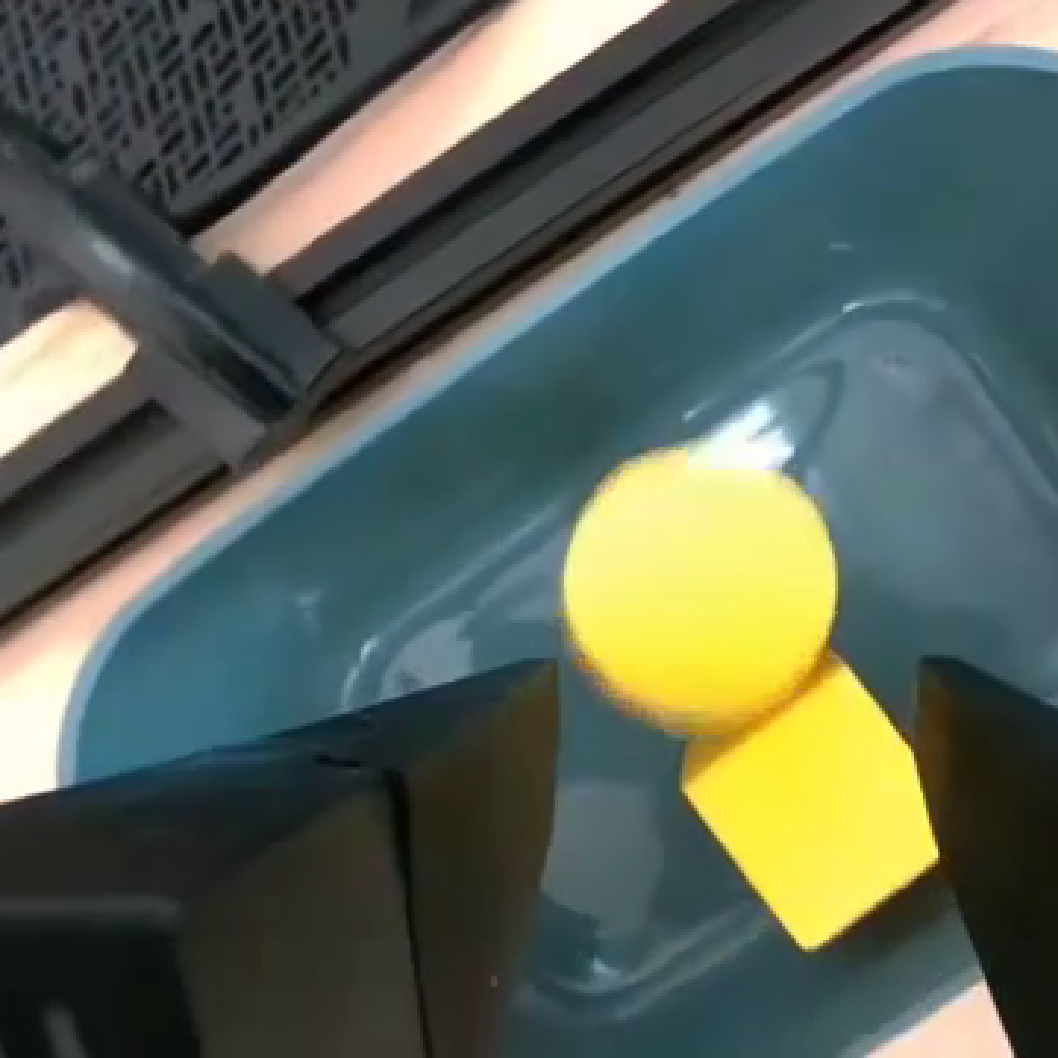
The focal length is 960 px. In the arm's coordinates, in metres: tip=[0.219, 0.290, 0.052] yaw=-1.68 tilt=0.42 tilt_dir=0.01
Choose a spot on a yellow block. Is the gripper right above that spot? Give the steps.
Yellow block: at (800, 789)
Going straight down, the gripper lands at: (738, 704)
Gap right in the image ≈ 0.009 m
Gap up in the image ≈ -0.015 m
Image right, in the arm's axes = (cos(yaw), sin(yaw)) = (cos(-1.68), sin(-1.68)) = (-0.109, -0.994)
Image up, in the arm's axes = (-sin(yaw), cos(yaw)) = (0.994, -0.109)
Move = gap right × image right + gap up × image up = 0.009 × (-0.109, -0.994) + (-0.015) × (0.994, -0.109) = (-0.016, -0.007) m
New position = tip + move = (0.219, 0.290) + (-0.016, -0.007) = (0.203, 0.283) m
Length of the move = √((-0.016)² + (-0.007)²) = 0.017 m
Lined up (within 0.02 m)? 0.017 < 0.02, so yes
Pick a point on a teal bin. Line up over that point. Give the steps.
Teal bin: at (859, 324)
Going straight down, the gripper lands at: (738, 704)
Gap right in the image ≈ 0.023 m
Gap up in the image ≈ 0.059 m
Image right, in the arm's axes = (cos(yaw), sin(yaw)) = (cos(-1.68), sin(-1.68)) = (-0.109, -0.994)
Image up, in the arm's axes = (-sin(yaw), cos(yaw)) = (0.994, -0.109)
Move = gap right × image right + gap up × image up = 0.023 × (-0.109, -0.994) + 0.059 × (0.994, -0.109) = (0.056, -0.029) m
New position = tip + move = (0.219, 0.290) + (0.056, -0.029) = (0.275, 0.261) m
Length of the move = √(0.056² + (-0.029)²) = 0.063 m
Lined up already (within 0.02 m)? 0.063 ≥ 0.02, so no
